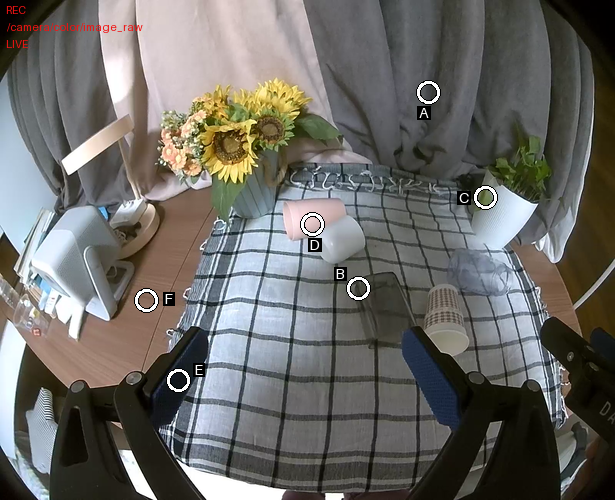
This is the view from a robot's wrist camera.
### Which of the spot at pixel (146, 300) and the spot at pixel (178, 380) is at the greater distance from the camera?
the spot at pixel (146, 300)

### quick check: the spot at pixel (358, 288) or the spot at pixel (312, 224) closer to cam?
the spot at pixel (358, 288)

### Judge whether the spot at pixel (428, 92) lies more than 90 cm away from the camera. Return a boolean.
false

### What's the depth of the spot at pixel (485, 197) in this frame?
roughly 34.6 cm

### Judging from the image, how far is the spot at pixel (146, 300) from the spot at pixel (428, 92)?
roughly 70.6 cm

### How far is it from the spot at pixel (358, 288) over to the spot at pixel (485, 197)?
roughly 31.8 cm

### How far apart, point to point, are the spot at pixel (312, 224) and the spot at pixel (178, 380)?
roughly 35.6 cm

